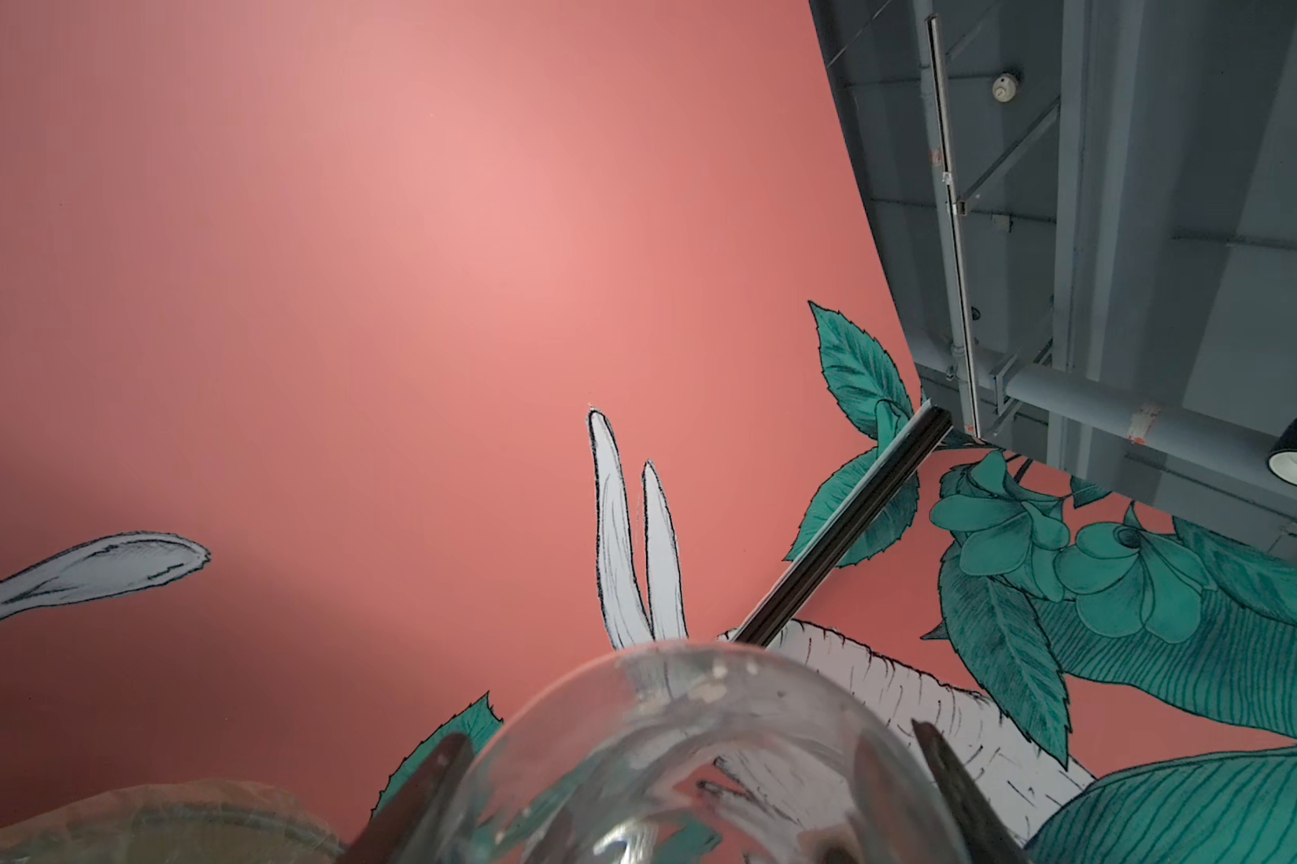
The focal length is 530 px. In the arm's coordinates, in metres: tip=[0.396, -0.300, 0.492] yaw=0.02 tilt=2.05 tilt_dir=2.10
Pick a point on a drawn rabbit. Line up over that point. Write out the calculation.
Drawn rabbit: pixel (117, 565)
Spot straight below the gripper: (663, 757)
Error right in the picture ≈ -0.290 m
Error up in the picture ≈ 0.248 m
Picture right, in the arm's axes = (cos(yaw), sin(yaw)) = (cos(0.02), sin(0.02)) = (1.000, 0.020)
Picture up, in the arm's axes = (-sin(yaw), cos(yaw)) = (-0.020, 1.000)
Move = error right * picture right + error up * picture up = -0.290 * (1.000, 0.020) + 0.248 * (-0.020, 1.000) = (-0.295, 0.242) m
Goal = tip + move = (0.396, -0.300) + (-0.295, 0.242) = (0.101, -0.058) m
Distance to move = sqrt((-0.295)^2 + 0.242^2) = 0.382 m
Already lined up (within 0.02 m)? 0.382 >= 0.02, so no
